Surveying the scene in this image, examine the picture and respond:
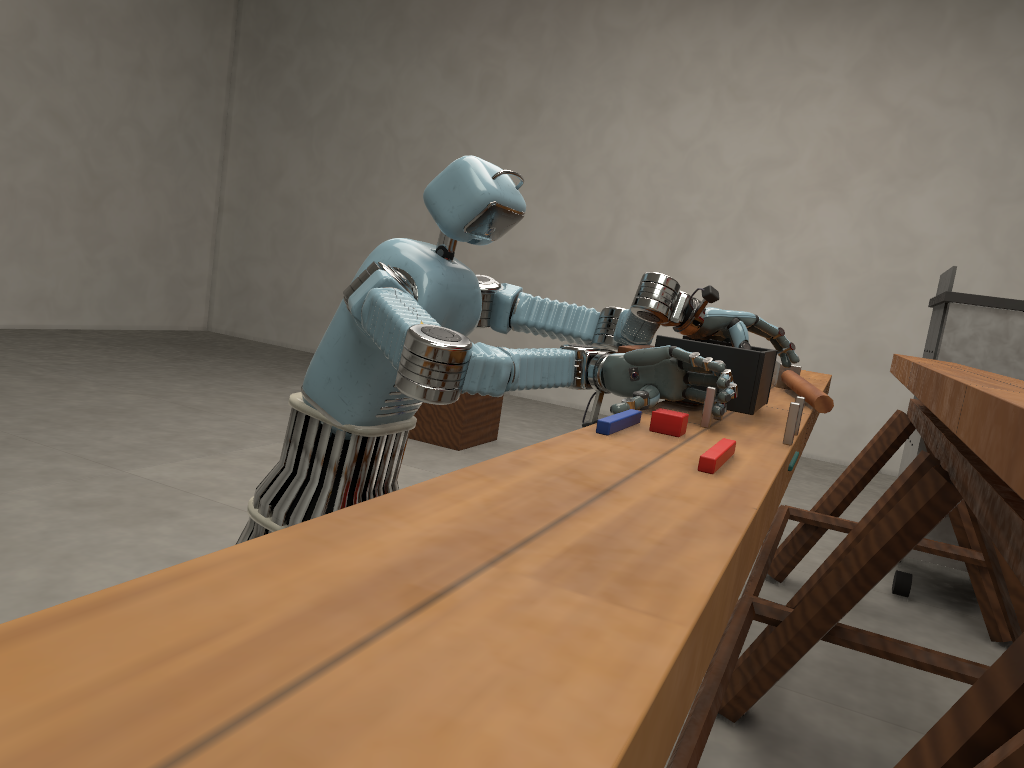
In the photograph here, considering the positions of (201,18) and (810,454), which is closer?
(810,454)

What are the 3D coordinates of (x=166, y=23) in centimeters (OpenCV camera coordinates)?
(-350.0, -365.2, 770.4)

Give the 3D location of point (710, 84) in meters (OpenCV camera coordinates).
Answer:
(1.683, -2.539, 6.447)

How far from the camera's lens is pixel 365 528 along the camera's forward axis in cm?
43.7

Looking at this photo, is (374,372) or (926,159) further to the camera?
(926,159)

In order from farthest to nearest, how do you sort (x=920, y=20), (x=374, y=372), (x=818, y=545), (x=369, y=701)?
(x=920, y=20), (x=818, y=545), (x=374, y=372), (x=369, y=701)

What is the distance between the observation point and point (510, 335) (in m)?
7.337

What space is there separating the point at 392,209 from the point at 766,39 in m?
3.806

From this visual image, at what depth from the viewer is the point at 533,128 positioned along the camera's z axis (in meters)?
7.121

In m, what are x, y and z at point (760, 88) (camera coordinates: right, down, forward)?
(2.054, -2.443, 6.286)

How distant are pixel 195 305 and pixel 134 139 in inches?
74.90

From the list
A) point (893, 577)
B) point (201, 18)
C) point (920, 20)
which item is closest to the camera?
point (893, 577)

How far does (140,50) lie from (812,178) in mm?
6451

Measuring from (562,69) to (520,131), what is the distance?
2.173 feet

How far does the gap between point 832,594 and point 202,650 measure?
5.935 ft

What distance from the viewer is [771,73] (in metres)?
6.245

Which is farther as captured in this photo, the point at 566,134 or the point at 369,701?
the point at 566,134

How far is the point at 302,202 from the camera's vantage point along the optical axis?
8.258m

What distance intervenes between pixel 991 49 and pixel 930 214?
1.235 meters

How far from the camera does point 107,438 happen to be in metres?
3.785

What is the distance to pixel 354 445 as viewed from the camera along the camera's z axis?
4.834 ft

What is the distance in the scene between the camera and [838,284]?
6129mm

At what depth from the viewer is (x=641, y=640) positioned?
34.5 cm
